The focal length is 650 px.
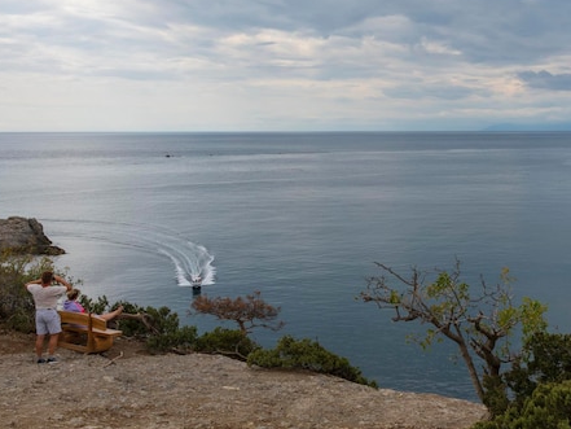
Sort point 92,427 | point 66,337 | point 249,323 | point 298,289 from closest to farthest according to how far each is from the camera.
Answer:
point 92,427, point 66,337, point 249,323, point 298,289

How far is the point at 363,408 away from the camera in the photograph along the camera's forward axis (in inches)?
498

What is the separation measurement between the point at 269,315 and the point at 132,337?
14.9 metres

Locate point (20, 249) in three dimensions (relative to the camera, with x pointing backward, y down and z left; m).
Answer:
(-49.01, 2.65, 19.99)

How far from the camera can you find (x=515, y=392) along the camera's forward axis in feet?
33.2

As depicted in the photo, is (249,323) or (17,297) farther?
(249,323)

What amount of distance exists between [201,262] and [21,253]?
13489 millimetres

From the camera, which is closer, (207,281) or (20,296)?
(20,296)

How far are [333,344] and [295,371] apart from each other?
15490 mm

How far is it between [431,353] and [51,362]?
19.8 meters

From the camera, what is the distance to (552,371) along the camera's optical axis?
985 cm

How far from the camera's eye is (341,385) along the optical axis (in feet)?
48.2

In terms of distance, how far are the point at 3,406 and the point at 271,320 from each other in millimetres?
22734

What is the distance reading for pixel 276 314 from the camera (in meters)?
34.4

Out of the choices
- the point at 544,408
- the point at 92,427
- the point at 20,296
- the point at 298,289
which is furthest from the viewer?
the point at 298,289

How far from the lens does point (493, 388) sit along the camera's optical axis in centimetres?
990

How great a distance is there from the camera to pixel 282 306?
36.6 metres

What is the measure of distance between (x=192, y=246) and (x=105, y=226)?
1690cm

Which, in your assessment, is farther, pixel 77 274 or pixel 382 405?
pixel 77 274

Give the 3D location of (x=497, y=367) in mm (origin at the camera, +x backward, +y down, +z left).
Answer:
(-11334, 2691, -3736)

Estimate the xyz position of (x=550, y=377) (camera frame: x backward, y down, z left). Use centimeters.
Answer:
(-978, 248, -403)

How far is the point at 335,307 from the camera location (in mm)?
36285

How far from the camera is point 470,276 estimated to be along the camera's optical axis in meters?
42.3
